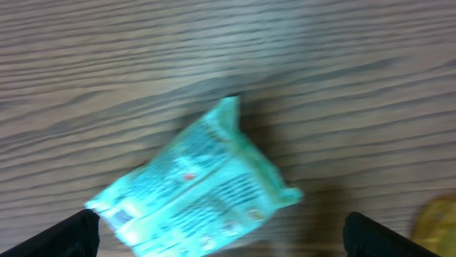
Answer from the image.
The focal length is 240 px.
Swinging the camera right or left would put the barcode closer to the centre of view. Which is it? left
Suppose I flip the picture like a mirror. Where does the mint-green packet seen at x=200, y=196 land relative to the barcode: right or left? left
